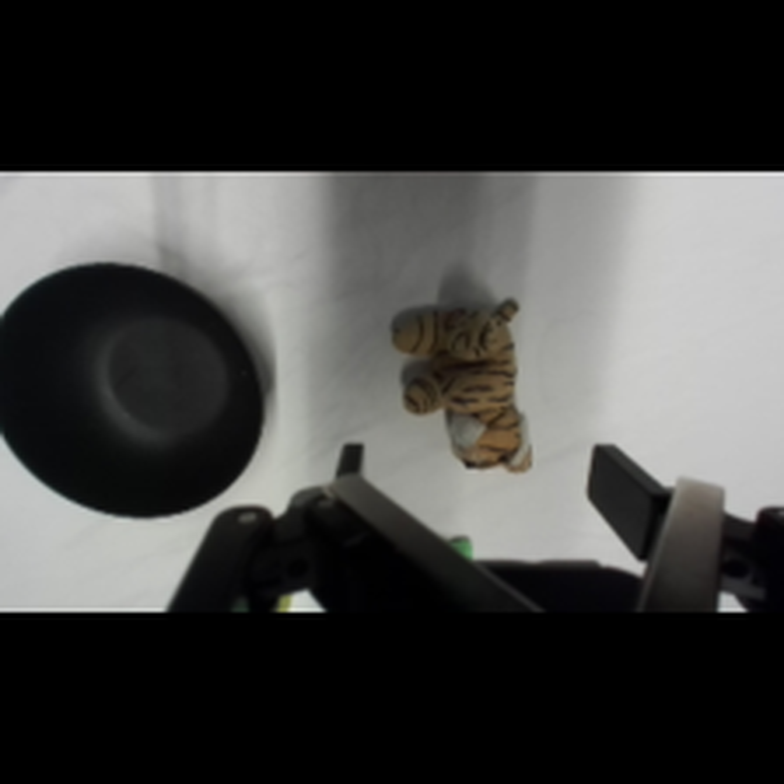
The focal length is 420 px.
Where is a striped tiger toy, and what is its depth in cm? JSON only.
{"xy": [467, 383], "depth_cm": 28.2}
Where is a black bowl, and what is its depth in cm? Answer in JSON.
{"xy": [131, 386], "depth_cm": 33.5}
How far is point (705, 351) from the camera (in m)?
0.365
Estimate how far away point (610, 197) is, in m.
0.325
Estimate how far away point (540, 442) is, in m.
0.378
